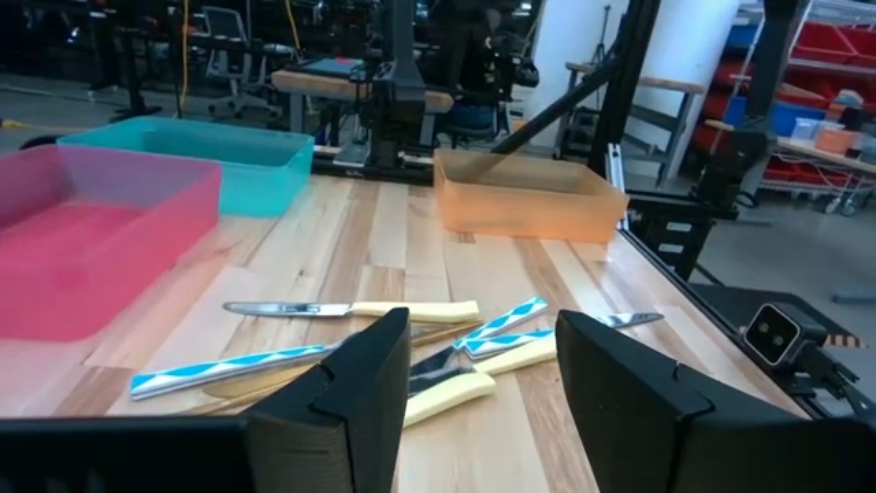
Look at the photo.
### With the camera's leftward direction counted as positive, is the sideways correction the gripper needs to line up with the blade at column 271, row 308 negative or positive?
positive

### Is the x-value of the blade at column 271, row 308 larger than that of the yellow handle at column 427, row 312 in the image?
no

